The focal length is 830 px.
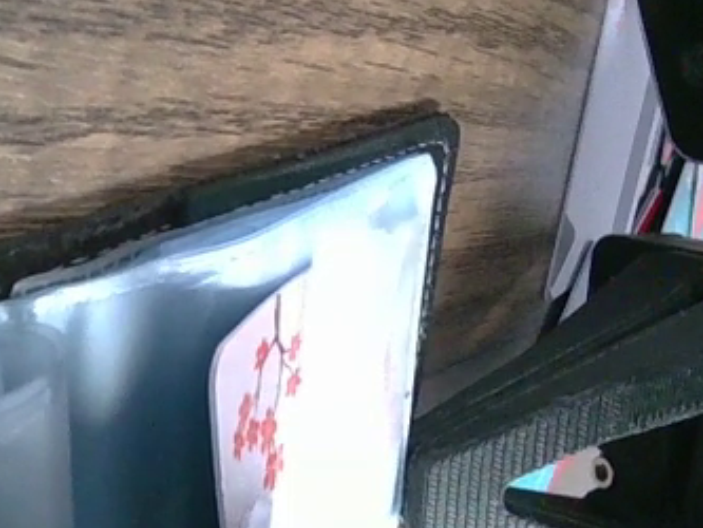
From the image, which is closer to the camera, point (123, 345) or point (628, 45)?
point (123, 345)

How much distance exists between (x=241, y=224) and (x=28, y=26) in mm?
33

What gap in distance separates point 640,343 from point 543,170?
0.042 meters

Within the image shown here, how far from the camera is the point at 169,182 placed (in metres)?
0.081

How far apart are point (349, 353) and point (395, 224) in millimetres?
19

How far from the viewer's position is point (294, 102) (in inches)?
3.70

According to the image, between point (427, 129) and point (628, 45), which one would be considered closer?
point (427, 129)

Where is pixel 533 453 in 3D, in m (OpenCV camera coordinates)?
(0.028, 0.030, 0.133)

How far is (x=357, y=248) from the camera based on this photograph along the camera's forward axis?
4.25 inches

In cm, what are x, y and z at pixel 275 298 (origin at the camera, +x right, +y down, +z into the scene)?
(-0.9, 0.4, 9.3)

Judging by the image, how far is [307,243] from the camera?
0.322 feet

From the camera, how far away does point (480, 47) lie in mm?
130

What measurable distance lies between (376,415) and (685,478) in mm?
73

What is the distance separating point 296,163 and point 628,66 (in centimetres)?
12.2

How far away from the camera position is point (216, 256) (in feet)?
0.283

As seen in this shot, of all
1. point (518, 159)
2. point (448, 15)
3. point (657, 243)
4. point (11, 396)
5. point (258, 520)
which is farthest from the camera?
point (657, 243)

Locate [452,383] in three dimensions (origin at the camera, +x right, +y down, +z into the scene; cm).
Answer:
(1.9, 2.3, 16.4)

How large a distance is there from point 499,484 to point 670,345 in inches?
1.43

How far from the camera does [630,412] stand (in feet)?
0.440

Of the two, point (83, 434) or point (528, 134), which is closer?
point (83, 434)

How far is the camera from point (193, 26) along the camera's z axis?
0.077 metres

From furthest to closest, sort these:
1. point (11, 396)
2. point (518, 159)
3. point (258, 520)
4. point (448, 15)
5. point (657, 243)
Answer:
point (657, 243), point (518, 159), point (448, 15), point (258, 520), point (11, 396)

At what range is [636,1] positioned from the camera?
18.6 cm
